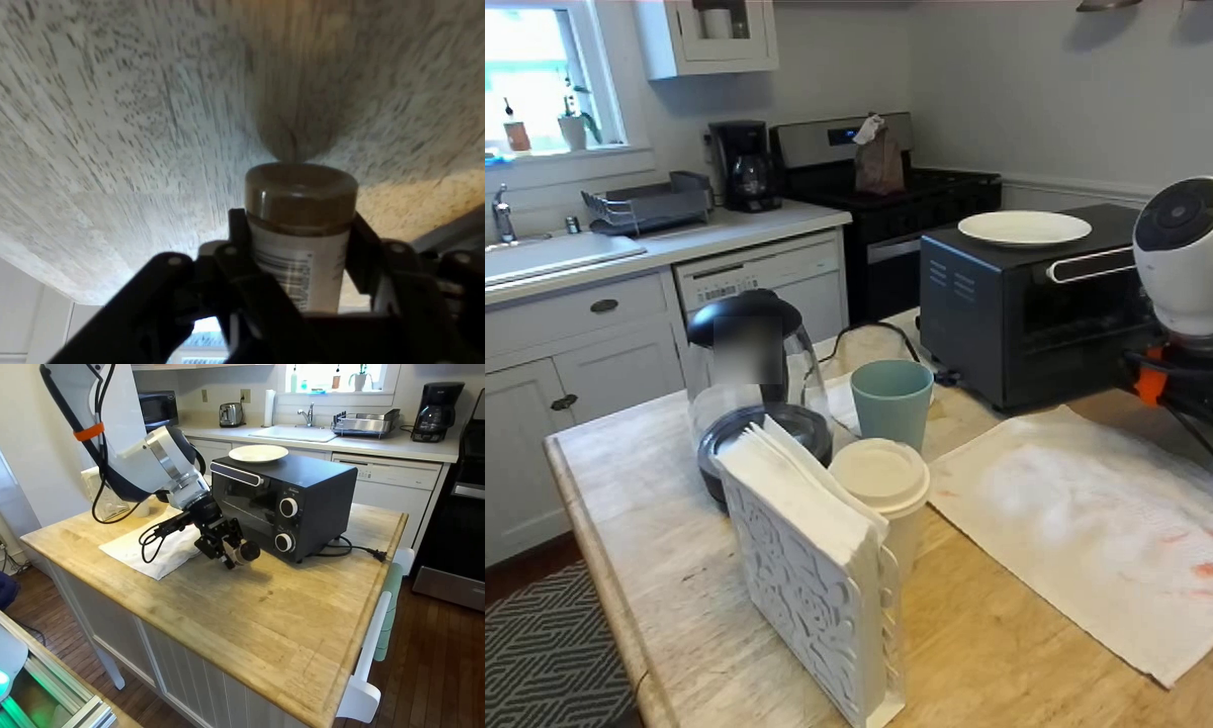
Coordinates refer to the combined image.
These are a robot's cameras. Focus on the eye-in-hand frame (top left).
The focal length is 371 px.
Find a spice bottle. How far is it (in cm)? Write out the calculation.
Pixel: (299, 199)
Endpoints: (250, 229), (346, 243)
Size in the image = sqrt((346 - 250)^2 + (243 - 229)^2) = 97 px
Real size ≈ 3.6 cm
Depth = focal length * real size / size in the image = 371 * 3.6 / 97 = 13.8 cm
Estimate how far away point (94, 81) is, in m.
0.13
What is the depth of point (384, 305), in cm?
10.7
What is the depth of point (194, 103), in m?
0.14
